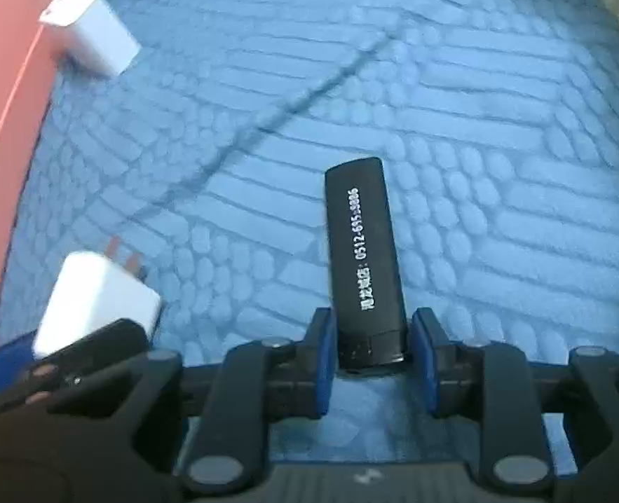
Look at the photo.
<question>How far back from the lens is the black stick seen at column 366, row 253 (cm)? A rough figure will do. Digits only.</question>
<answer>18</answer>
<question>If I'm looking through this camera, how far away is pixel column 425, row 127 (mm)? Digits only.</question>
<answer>208</answer>
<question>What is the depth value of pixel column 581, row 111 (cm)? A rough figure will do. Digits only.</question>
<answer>19</answer>
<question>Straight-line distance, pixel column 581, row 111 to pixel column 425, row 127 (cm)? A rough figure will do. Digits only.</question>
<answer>7</answer>
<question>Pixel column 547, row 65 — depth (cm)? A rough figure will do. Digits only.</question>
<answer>20</answer>
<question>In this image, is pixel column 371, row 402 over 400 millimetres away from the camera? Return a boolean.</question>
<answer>false</answer>
